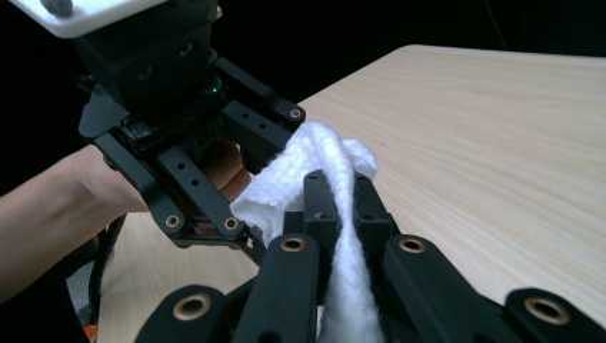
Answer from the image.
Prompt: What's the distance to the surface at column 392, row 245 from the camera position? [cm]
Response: It's about 6.9 cm away.

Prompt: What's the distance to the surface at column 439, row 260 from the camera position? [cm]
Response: It's about 6.4 cm away.

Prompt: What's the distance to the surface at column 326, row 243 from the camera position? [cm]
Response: It's about 7.8 cm away.

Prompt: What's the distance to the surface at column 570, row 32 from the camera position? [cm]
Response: It's about 110.9 cm away.

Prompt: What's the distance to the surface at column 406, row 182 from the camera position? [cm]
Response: It's about 30.0 cm away.

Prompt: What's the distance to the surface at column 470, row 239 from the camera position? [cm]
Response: It's about 23.0 cm away.

